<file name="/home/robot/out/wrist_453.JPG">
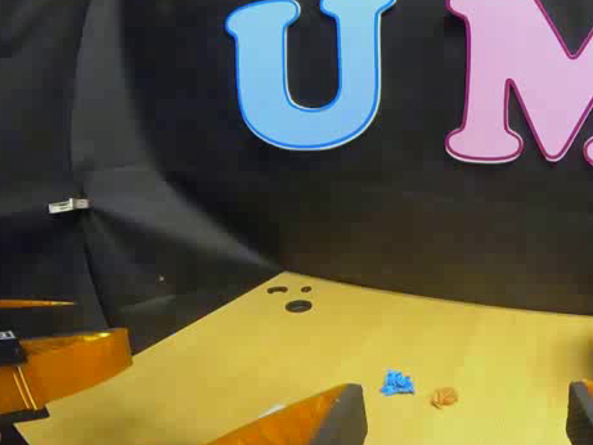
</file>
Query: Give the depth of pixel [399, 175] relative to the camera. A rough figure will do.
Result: I'd estimate 693 millimetres.
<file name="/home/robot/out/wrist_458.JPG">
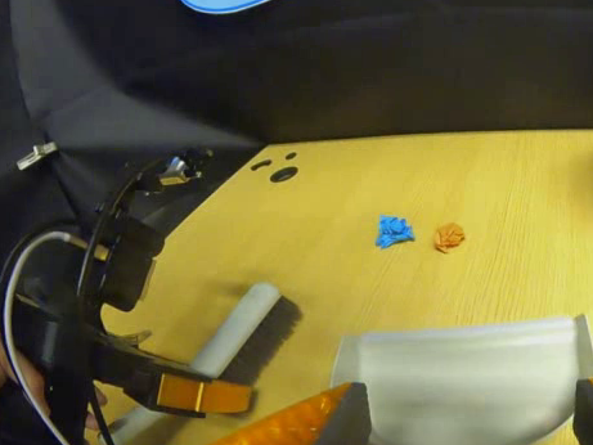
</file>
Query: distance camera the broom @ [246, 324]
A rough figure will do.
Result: Around 375 millimetres.
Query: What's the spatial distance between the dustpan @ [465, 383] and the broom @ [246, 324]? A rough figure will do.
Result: About 202 millimetres, straight-line.
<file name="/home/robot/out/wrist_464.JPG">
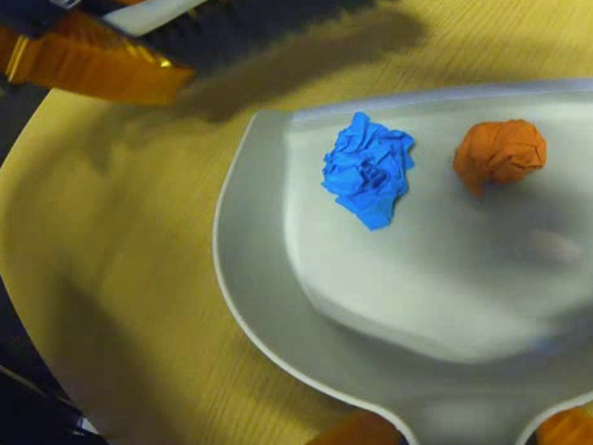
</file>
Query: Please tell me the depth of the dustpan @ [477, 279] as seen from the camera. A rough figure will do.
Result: Maybe 139 millimetres.
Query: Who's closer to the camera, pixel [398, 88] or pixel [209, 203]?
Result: Pixel [398, 88] is in front.
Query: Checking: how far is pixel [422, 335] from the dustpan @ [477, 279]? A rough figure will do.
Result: 32 millimetres or so.
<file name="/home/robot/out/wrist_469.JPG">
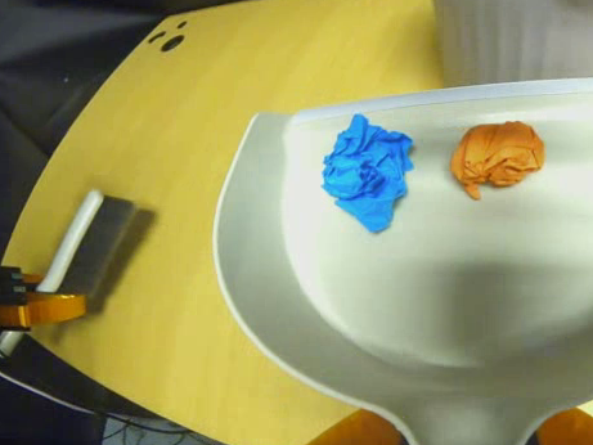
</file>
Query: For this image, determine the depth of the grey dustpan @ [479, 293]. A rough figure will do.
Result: The grey dustpan @ [479, 293] sits about 136 millimetres away.
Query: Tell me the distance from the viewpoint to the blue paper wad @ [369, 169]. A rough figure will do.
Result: 165 millimetres or so.
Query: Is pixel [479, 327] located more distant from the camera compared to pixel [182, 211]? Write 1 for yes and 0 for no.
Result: 0
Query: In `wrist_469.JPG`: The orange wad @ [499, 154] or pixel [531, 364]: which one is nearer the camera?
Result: Pixel [531, 364], it seems.
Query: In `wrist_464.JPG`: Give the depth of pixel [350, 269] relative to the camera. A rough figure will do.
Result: 167 millimetres, roughly.
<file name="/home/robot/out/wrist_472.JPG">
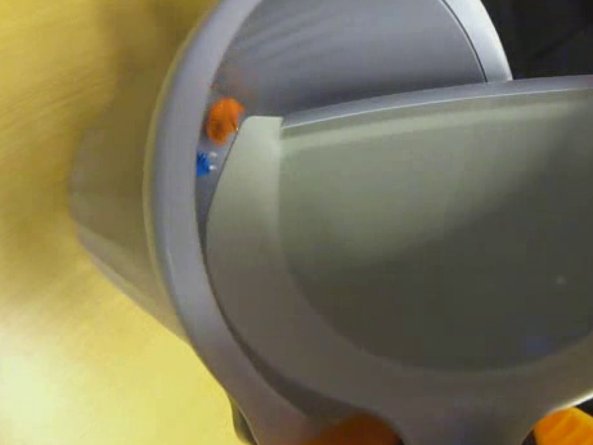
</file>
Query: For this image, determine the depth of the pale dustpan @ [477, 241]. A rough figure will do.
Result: The depth is 142 millimetres.
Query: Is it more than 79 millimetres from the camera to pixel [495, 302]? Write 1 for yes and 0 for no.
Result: 1
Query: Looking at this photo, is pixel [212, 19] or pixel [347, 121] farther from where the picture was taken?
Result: The farther one is pixel [347, 121].
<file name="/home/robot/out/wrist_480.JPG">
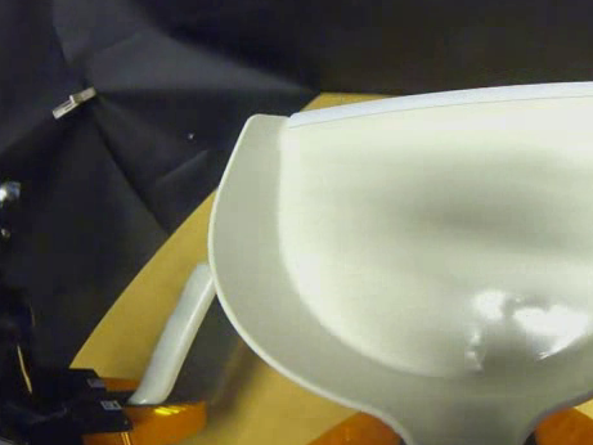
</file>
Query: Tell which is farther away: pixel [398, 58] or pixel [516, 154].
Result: Looks like pixel [398, 58].
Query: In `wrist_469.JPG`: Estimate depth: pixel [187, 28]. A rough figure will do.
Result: I'd say 500 millimetres.
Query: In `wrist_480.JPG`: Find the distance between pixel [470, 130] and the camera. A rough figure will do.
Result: 154 millimetres or so.
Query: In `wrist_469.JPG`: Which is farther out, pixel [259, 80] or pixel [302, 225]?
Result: Looks like pixel [259, 80].
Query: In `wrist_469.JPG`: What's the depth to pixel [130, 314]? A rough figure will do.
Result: Pixel [130, 314] sits about 284 millimetres away.
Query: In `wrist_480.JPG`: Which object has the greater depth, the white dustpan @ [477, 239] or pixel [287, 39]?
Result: Probably pixel [287, 39].
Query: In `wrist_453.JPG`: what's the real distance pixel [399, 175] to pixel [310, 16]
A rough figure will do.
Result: About 380 millimetres.
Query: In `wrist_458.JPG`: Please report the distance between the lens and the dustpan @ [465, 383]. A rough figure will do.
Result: I'd say 268 millimetres.
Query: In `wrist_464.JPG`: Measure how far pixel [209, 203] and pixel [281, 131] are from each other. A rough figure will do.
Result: ~69 millimetres
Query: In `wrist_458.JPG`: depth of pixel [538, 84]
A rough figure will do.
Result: I'd estimate 499 millimetres.
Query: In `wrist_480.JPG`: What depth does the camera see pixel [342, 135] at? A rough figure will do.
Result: About 183 millimetres.
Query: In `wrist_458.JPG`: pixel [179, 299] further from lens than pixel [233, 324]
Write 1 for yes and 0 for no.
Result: 1
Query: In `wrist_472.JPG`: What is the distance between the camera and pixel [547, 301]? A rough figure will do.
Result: Roughly 125 millimetres.
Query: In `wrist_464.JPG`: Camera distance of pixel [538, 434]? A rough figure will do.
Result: Depth: 85 millimetres.
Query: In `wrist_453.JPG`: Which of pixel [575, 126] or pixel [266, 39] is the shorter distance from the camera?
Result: Pixel [575, 126] sits closer.
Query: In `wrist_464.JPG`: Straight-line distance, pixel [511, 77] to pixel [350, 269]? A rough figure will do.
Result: Roughly 129 millimetres in a straight line.
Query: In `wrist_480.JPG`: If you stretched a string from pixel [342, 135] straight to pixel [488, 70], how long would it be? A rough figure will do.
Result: Looks like 255 millimetres.
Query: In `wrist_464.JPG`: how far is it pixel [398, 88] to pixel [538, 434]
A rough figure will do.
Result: It comes to 186 millimetres.
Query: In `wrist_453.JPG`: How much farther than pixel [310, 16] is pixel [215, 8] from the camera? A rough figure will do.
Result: Looks like 118 millimetres.
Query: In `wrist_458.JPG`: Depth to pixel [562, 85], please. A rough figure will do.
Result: Around 479 millimetres.
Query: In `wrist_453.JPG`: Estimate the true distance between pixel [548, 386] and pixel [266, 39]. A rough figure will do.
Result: approx 824 millimetres
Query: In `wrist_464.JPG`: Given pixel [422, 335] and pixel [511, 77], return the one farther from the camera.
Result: That's pixel [511, 77].
